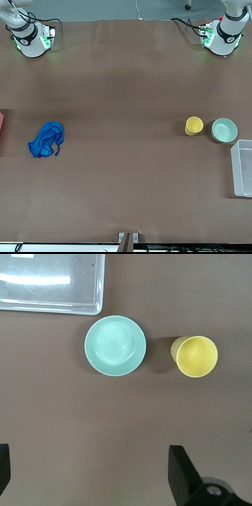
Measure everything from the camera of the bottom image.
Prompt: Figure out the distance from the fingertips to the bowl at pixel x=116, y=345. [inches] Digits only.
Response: 16.4

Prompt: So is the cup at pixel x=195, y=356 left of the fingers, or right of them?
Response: right

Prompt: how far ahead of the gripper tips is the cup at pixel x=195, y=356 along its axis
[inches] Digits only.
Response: 15.1

